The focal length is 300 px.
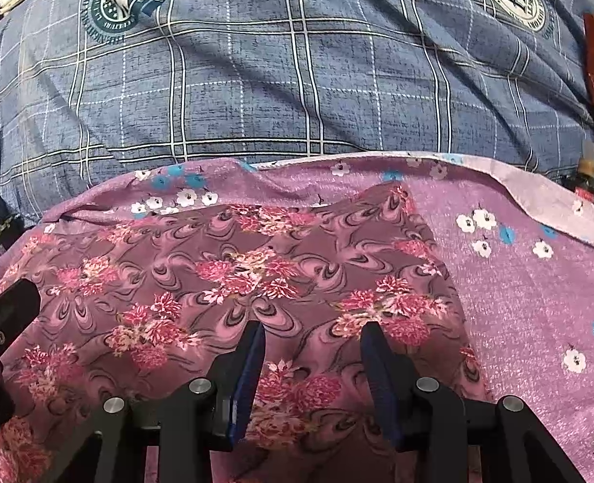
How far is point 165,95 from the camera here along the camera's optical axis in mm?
293

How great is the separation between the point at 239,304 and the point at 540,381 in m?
0.20

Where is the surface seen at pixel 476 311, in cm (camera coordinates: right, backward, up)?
(12.5, -17.6, -4.8)

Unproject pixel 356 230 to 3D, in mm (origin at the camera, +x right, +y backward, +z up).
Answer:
(47, -235, 9)

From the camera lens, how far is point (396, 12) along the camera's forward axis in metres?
0.25

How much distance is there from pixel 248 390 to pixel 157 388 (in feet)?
0.29

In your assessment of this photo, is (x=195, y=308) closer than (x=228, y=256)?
Yes

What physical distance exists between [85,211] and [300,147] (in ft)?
0.90

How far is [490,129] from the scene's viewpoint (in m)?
0.29

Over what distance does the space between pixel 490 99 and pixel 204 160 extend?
34.3 cm

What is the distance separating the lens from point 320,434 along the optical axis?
0.11 meters

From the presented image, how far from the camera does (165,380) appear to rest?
0.468ft

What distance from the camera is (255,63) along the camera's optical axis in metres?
0.27

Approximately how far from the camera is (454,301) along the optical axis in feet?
0.56

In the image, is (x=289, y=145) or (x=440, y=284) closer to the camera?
(x=440, y=284)

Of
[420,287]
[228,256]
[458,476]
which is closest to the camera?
[458,476]

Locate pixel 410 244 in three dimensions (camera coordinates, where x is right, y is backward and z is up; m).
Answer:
(0.086, -0.215, -0.002)

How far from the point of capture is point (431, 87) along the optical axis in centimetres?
27.8

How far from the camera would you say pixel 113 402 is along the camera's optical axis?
0.07m

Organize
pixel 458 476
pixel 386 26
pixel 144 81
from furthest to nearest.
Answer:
pixel 144 81
pixel 386 26
pixel 458 476

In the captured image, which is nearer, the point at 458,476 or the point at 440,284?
the point at 458,476

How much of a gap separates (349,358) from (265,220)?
6.03 inches

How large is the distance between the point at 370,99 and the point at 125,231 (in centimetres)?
28.4
